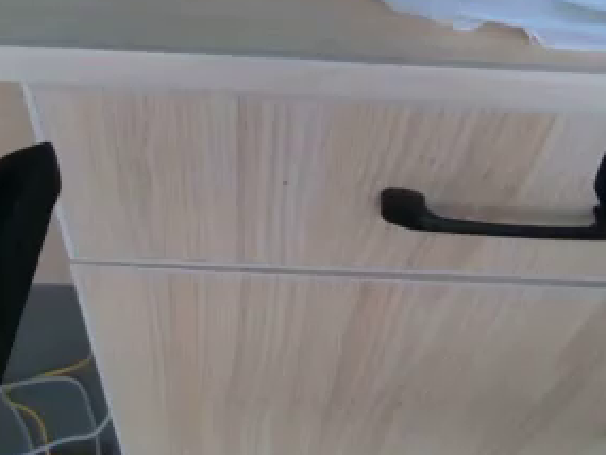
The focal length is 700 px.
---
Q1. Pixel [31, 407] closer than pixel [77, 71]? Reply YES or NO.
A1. NO

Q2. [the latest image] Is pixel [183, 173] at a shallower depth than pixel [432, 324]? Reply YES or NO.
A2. YES

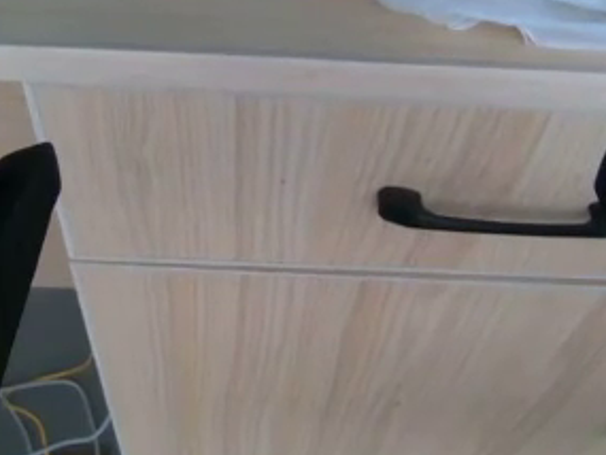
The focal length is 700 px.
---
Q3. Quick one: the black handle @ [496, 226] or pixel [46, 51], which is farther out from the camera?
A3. the black handle @ [496, 226]

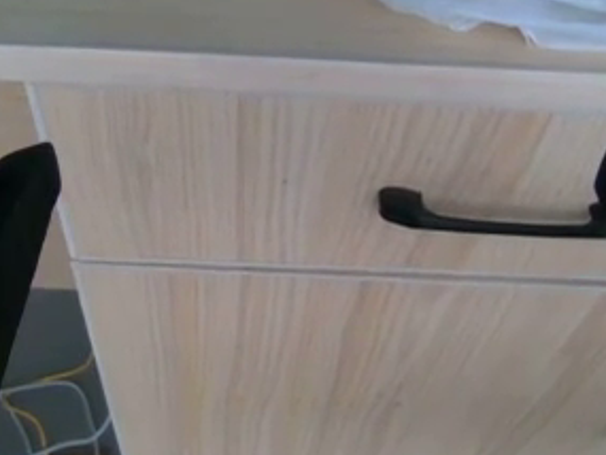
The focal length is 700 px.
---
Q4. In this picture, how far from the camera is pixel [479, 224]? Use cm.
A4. approximately 35.9 cm

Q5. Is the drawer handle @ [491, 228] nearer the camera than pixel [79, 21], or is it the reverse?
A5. pixel [79, 21]

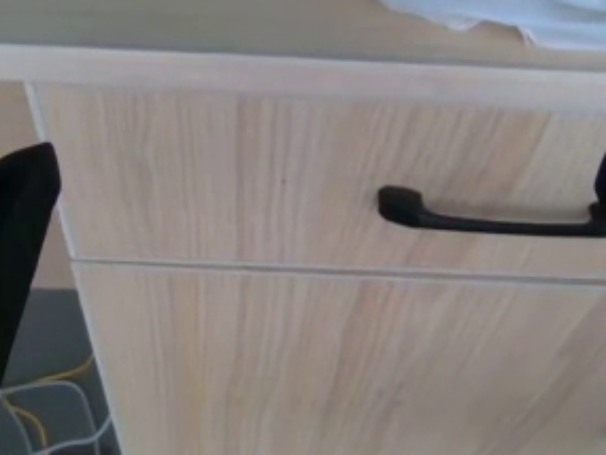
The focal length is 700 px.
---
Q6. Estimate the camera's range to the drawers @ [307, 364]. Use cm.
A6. approximately 49.9 cm

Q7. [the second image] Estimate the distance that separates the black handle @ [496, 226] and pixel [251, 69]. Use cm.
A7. approximately 15.3 cm

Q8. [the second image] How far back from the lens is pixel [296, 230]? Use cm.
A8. approximately 38.0 cm

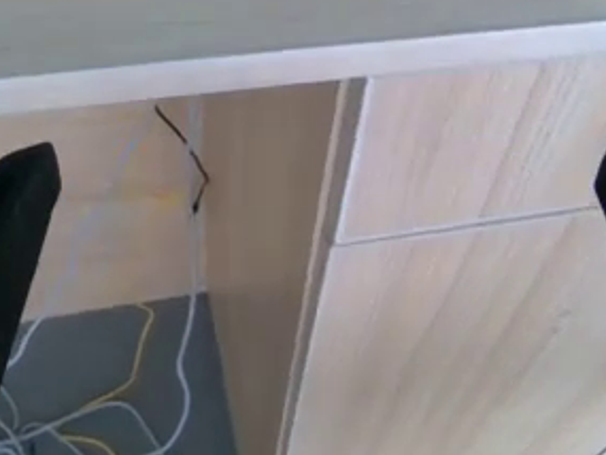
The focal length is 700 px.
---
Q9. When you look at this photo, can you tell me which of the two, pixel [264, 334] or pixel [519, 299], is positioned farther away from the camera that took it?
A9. pixel [264, 334]

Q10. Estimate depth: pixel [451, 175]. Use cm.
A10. approximately 40.4 cm

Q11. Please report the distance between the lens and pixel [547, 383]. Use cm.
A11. approximately 70.2 cm

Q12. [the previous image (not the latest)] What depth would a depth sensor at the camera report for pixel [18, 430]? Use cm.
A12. approximately 113.4 cm

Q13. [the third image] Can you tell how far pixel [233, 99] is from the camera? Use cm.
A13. approximately 30.8 cm

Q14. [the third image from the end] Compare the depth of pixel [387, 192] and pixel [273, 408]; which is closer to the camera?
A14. pixel [387, 192]

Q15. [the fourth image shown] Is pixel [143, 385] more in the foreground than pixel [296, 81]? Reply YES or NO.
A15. NO

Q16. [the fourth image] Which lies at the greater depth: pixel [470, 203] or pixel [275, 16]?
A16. pixel [470, 203]

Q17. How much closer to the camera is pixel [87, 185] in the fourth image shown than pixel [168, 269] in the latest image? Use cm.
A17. 84.4 cm

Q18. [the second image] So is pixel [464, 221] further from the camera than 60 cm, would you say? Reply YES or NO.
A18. NO

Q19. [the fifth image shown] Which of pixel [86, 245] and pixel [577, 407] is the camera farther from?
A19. pixel [86, 245]

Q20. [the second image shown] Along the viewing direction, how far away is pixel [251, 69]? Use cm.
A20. approximately 29.3 cm

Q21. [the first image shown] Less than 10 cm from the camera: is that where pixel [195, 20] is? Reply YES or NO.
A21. NO

